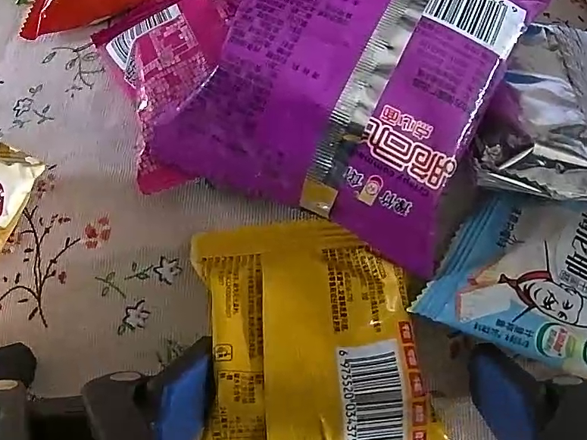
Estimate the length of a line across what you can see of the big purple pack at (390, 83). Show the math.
Physical size ≈ 7.3 cm
Edges: (237, 13), (477, 123)
Size in the image = √((477 − 237)² + (123 − 13)²) = 264 px
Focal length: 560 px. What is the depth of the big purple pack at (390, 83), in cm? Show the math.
Depth = focal length × physical size / size in the image = 560 × 7.3 / 264 = 15.5 cm
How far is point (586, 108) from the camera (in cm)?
15.5
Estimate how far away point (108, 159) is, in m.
0.190
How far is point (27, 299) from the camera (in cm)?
16.7
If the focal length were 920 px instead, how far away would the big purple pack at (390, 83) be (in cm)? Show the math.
Depth = focal length × physical size / size in the image = 920 × 7.3 / 264 = 25.4 cm
